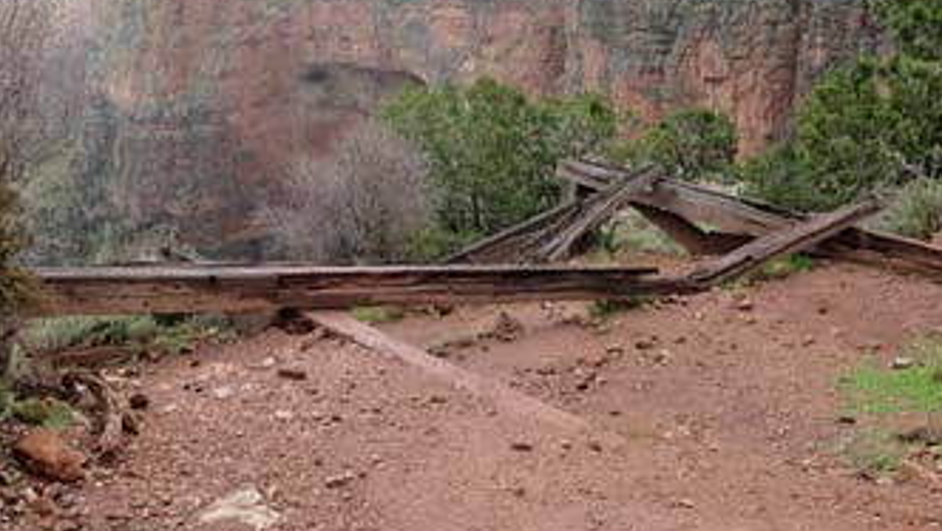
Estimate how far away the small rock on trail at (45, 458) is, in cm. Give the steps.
Endpoints: (14, 440), (85, 471)
Actual size: about 25.9 cm
Apparent size = sqrt((85 - 14)^2 + (471 - 440)^2) = 77 px
Focal length: about 1070 px
Distance = focal length * actual size / apparent size = 1070 * 25.9 / 77 = 359.9 cm
